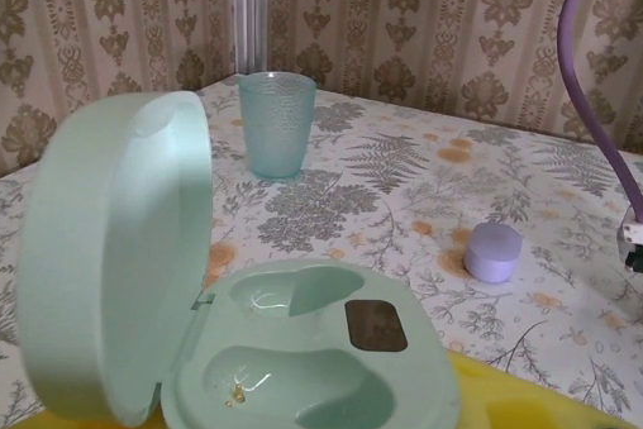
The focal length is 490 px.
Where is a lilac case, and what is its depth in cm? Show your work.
Pixel: (493, 252)
Edges: (468, 244), (516, 260)
Size in pixels = √((516 − 468)² + (260 − 244)²) = 51 px
Physical size ≈ 3.7 cm
Distance from the camera = focal length × physical size ÷ size in pixels = 490 × 3.7 ÷ 51 = 35.5 cm
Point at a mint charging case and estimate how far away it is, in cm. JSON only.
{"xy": [313, 401], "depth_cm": 6.8}
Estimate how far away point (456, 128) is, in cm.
67.3
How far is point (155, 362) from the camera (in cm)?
6.7
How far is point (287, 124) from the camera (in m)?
0.479
